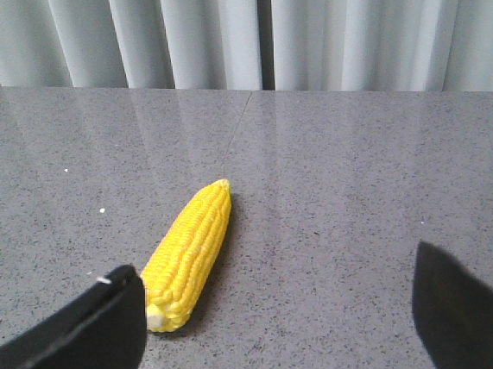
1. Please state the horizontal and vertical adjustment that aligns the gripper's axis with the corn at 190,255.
2.7 inches left, 4.1 inches down.
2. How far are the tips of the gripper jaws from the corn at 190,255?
Around 9.0 inches.
